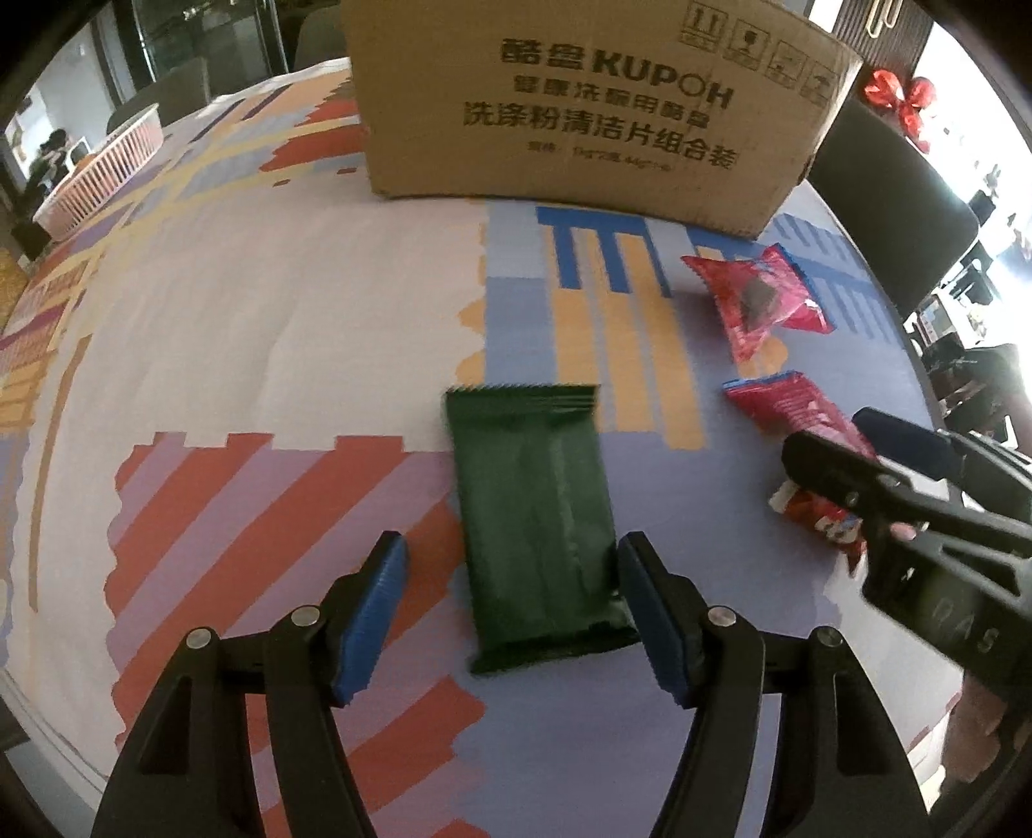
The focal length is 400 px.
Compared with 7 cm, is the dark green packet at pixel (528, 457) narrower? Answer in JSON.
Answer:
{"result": true}
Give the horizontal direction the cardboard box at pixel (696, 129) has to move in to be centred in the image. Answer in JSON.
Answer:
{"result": "left"}
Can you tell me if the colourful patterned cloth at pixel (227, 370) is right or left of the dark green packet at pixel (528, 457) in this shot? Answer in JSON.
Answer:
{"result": "left"}
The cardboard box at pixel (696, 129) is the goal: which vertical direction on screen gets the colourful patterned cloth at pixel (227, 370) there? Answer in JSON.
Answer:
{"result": "up"}
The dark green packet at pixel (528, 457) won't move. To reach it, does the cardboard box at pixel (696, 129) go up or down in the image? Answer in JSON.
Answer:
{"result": "down"}
